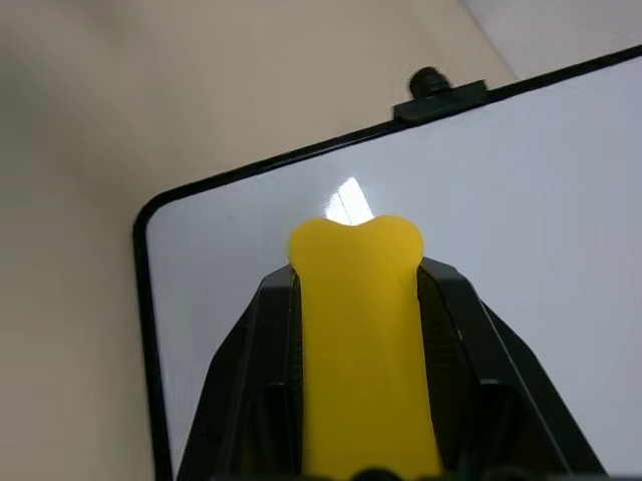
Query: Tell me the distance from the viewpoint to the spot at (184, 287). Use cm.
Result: Approximately 11.0 cm.
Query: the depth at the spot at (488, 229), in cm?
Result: Depth: 10.9 cm.
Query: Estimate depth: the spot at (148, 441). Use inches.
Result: 3.8 in or so.
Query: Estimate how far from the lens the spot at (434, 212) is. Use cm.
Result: About 11.3 cm.
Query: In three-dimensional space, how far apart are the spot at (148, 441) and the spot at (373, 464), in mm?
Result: Estimated: 57 mm.
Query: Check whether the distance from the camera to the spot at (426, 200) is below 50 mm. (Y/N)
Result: N
